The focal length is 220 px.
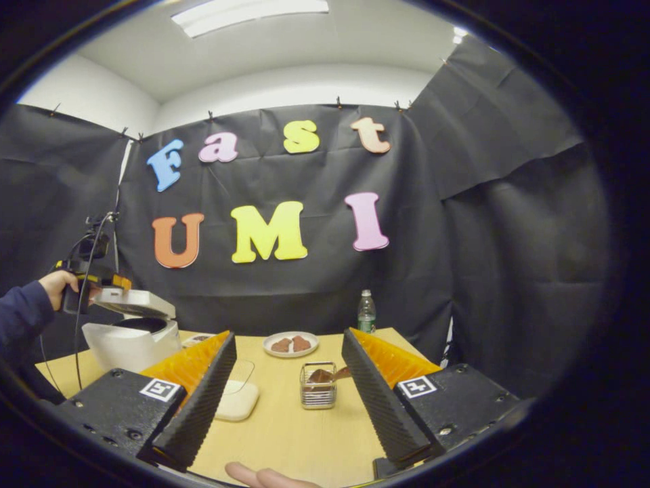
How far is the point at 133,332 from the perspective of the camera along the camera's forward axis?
321 millimetres

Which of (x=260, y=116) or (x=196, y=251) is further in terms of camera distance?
(x=260, y=116)

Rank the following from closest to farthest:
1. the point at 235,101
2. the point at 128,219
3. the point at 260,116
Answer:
the point at 128,219 → the point at 260,116 → the point at 235,101

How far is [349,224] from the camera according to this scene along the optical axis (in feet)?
3.347

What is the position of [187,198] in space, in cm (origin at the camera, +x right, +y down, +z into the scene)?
(-70.3, -27.6, 94.6)

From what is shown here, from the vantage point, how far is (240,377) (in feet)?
1.534

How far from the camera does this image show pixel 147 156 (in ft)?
2.826

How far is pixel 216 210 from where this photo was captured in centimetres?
97.1

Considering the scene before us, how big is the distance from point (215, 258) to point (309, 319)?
1.818 feet

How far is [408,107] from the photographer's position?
1120 mm

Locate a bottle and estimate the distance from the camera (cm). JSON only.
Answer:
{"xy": [366, 312], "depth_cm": 69.3}

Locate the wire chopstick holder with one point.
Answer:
(317,390)

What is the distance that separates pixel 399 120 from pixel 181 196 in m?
1.403

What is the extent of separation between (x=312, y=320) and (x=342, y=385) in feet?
1.729

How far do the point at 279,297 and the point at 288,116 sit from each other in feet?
3.878

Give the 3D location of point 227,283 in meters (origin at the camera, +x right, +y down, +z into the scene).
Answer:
(-0.455, 0.214, 0.931)

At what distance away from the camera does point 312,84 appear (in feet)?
4.602

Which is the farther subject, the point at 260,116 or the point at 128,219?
the point at 260,116

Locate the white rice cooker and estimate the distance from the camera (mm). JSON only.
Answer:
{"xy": [131, 346], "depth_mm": 283}

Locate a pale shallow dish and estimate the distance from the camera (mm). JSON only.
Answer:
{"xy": [237, 400], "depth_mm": 333}

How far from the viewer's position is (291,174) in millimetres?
1056
